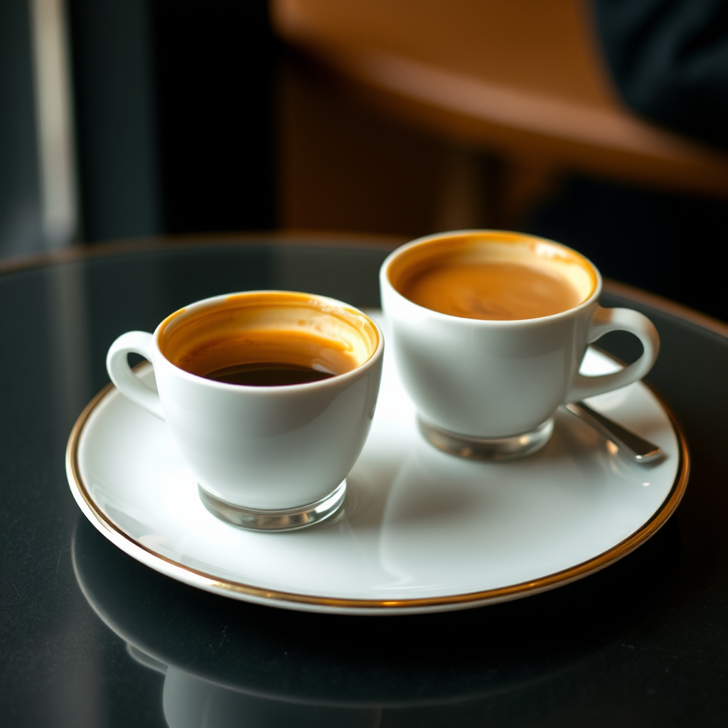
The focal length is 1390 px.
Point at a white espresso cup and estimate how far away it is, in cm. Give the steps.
Location: (252, 420)
Edge pixels: (128, 333), (355, 459)
Size in the image = √((355 - 128)² + (459 - 333)²) = 260 px
Actual size ≈ 7.5 cm
Depth = focal length · actual size / size in the image = 1390 · 7.5 / 260 = 40.1 cm
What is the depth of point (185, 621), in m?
0.383
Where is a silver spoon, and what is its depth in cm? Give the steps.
Location: (616, 433)
Edge pixels: (568, 403), (657, 457)
Size in the image = √((657 - 568)² + (457 - 403)²) = 104 px
Actual size ≈ 3.4 cm
Depth = focal length · actual size / size in the image = 1390 · 3.4 / 104 = 45.4 cm
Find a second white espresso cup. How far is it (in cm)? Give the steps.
Location: (500, 355)
Edge pixels: (391, 335), (653, 361)
Size in the image = √((653 - 391)² + (361 - 335)²) = 263 px
Actual size ≈ 8.3 cm
Depth = focal length · actual size / size in the image = 1390 · 8.3 / 263 = 43.9 cm
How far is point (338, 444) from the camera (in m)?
0.395
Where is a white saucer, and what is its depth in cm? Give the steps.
Location: (394, 512)
Edge pixels: (88, 517), (677, 499)
Size in the image = √((677 - 88)² + (517 - 499)²) = 589 px
Actual size ≈ 17.4 cm
Depth = focal length · actual size / size in the image = 1390 · 17.4 / 589 = 41.1 cm
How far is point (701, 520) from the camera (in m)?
0.432
